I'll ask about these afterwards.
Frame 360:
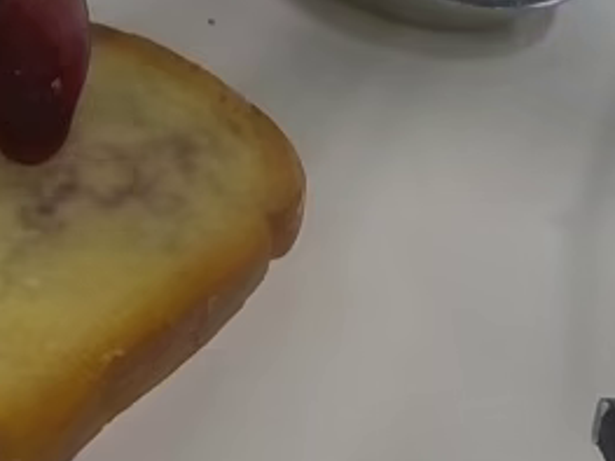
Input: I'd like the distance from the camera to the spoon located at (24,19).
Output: approximately 7 inches
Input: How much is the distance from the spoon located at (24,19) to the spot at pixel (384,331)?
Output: approximately 5 inches
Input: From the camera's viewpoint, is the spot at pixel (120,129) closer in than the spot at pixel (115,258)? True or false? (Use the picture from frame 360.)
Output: false
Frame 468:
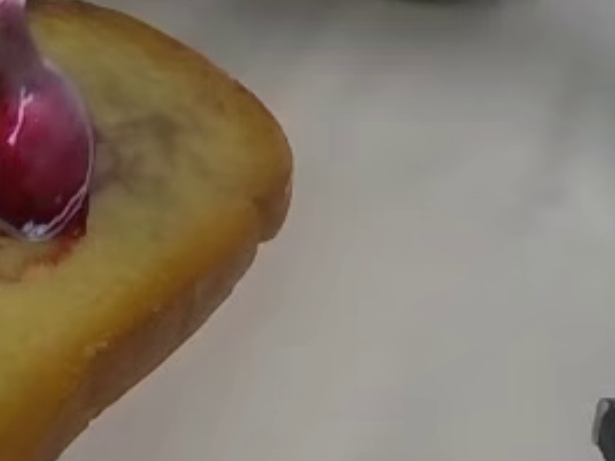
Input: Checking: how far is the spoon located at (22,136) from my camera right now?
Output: approximately 7 inches
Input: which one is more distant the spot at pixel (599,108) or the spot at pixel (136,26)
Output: the spot at pixel (599,108)
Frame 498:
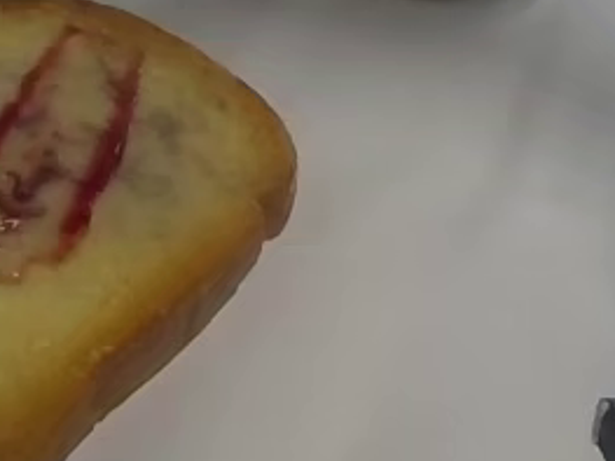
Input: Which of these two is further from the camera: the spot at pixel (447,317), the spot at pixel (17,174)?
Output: the spot at pixel (447,317)
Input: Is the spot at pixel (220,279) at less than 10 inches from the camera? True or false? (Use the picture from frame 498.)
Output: true
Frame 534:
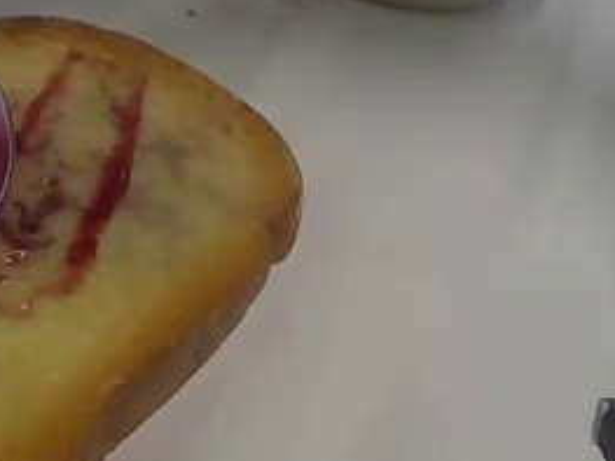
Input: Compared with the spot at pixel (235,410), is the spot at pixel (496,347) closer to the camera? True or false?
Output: false
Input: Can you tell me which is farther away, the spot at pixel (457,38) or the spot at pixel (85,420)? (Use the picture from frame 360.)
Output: the spot at pixel (457,38)
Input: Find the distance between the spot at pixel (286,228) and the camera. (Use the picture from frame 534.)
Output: approximately 9 inches
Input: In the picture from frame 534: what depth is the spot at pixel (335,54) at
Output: approximately 12 inches
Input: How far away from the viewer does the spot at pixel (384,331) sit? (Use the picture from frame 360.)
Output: approximately 9 inches
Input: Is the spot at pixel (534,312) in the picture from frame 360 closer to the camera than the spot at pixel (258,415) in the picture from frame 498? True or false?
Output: false
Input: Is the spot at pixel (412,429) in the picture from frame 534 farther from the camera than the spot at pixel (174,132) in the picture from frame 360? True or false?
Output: false
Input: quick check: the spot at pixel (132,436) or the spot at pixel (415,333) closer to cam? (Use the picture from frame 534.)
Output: the spot at pixel (132,436)
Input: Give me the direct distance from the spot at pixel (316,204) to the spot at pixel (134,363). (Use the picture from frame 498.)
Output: approximately 3 inches
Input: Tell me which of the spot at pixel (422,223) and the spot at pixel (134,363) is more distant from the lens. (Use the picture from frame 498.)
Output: the spot at pixel (422,223)
